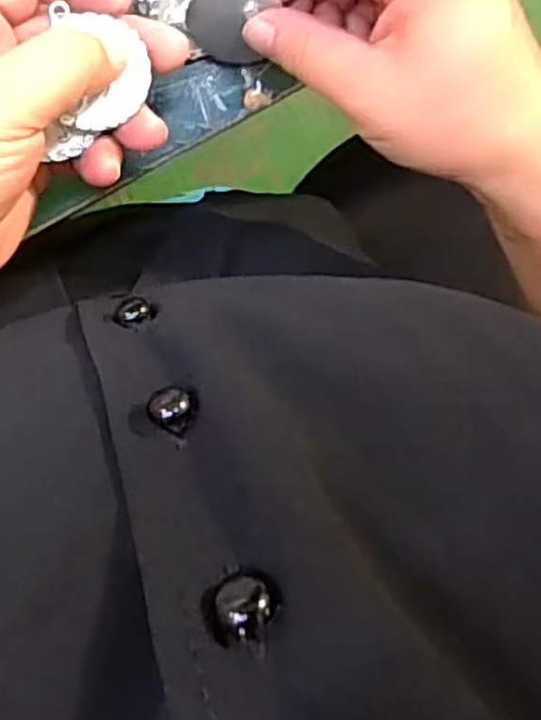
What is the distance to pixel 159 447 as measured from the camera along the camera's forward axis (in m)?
0.16

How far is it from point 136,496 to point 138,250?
16.1cm

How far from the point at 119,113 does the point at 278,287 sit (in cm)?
7.6

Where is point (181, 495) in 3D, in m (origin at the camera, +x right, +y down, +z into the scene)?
(-0.019, 0.026, 0.154)

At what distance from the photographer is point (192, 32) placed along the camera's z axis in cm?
26.2

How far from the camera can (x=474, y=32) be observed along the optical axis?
21.9 cm

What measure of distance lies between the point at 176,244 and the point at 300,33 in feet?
0.32

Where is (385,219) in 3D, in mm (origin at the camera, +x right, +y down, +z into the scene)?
(76, -99, 511)

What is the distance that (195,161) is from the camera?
0.98 metres

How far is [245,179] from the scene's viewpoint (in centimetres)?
101.1

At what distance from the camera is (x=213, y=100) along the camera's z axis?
11.09 inches

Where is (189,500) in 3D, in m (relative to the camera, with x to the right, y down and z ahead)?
(-0.017, 0.026, 0.153)

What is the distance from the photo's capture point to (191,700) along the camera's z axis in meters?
0.12

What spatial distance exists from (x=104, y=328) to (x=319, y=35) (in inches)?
4.91

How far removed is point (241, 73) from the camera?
28.3 centimetres

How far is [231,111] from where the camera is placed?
28.5 centimetres
